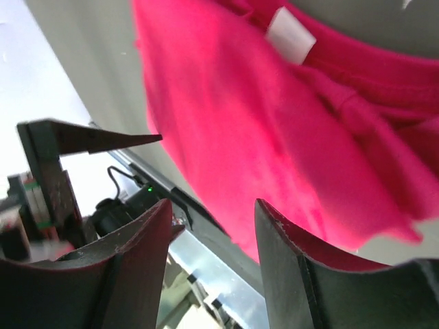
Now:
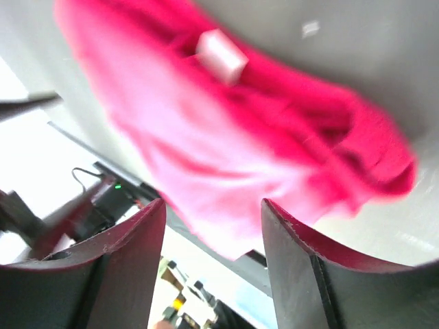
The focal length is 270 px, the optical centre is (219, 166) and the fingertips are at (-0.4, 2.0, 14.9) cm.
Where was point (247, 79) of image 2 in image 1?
[315, 63]
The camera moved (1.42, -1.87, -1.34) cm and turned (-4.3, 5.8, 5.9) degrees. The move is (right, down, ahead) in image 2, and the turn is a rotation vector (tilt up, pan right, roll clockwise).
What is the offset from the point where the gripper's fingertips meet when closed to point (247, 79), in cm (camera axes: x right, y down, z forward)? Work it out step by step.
In image 1: (315, 63)
Lens distortion: small
Corrected for the turn = (315, 63) rotated by (4.3, -5.8, -5.9) degrees = (276, 34)
Disparity in y = 34 - 79 = -45 px
Pixels from centre = 34 - 166 = -132 px
Depth = (focal length * move down - pixels from centre * move ahead) / disparity = (270 * (-1.87) - (-132) * (-1.34)) / (-45) = (-504.9 - 176.88) / (-45) = -681.78 / (-45) = 15.2 cm
Right of the camera = (x - centre x) * depth / focal length = (247 - 219) * 15.2 / 270 = 1.6 cm
Down from the camera = (y - centre y) * depth / focal length = (79 - 166) * 15.2 / 270 = -4.9 cm
Offset = (right, down, depth) - fingertips = (1.6, -4.9, 15.2) - (-0.4, 2.0, 14.9) = (2.0, -6.9, 0.3) cm
If I closed now, would that point be between the fingertips? no
